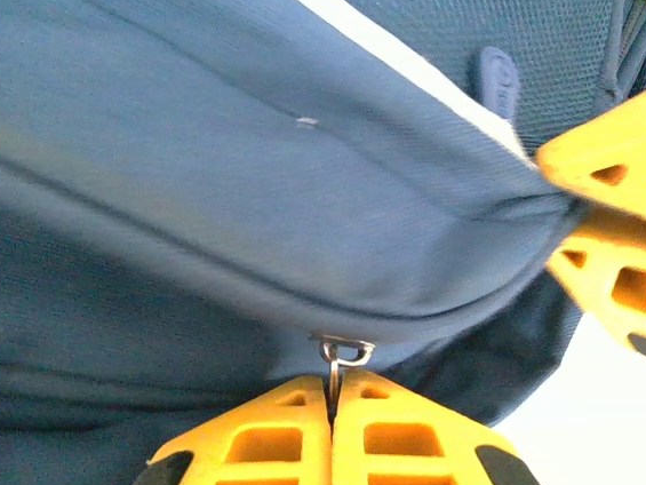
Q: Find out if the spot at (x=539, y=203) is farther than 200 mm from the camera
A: No
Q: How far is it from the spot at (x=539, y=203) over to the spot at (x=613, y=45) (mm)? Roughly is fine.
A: 53 mm
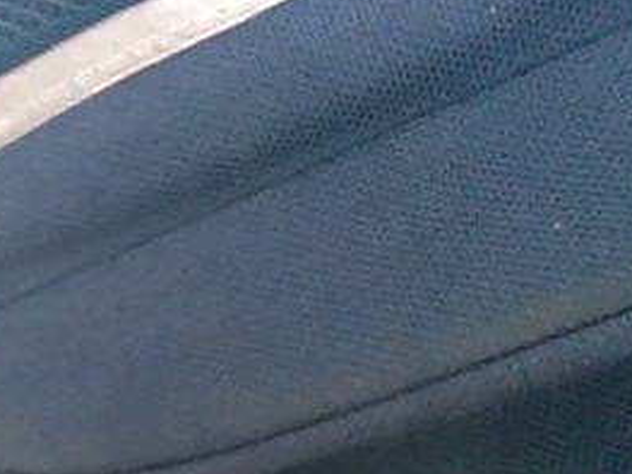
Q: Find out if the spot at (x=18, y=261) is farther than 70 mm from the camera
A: Yes
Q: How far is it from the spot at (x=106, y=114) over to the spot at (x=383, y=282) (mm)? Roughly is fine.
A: 35 mm
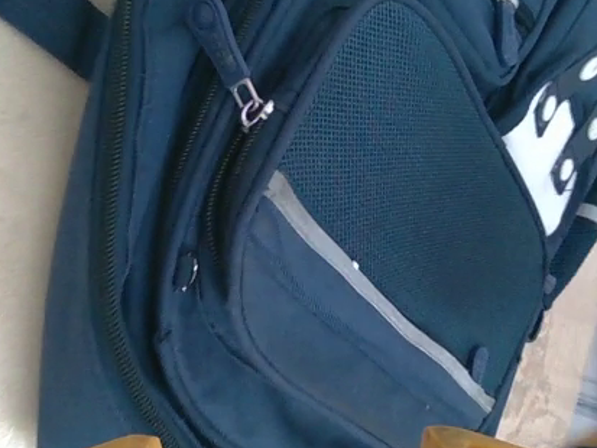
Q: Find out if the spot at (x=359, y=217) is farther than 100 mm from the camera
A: Yes
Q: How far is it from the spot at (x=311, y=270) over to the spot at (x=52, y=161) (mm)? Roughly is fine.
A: 102 mm
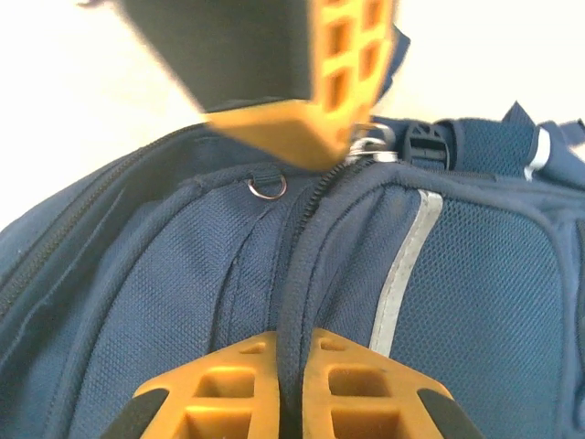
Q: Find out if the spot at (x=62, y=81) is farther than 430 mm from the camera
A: No
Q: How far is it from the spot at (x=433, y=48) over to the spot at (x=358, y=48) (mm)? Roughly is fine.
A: 264 mm
